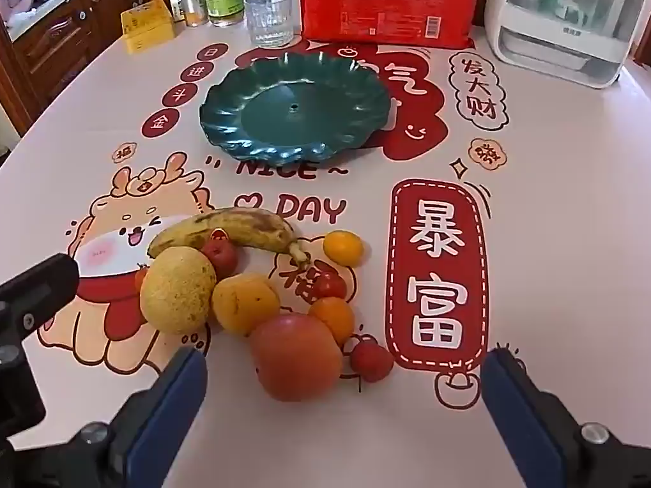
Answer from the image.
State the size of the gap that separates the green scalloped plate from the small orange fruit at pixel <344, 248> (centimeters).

~10.5 centimeters

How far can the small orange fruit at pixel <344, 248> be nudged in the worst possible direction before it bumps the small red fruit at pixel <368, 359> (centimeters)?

~7.5 centimeters

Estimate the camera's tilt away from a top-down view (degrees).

~34 degrees

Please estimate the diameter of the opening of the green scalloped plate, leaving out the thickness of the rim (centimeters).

~21.3 centimeters

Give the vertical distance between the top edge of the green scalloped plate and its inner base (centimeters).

~1.7 centimeters

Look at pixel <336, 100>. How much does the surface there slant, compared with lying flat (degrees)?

~4 degrees

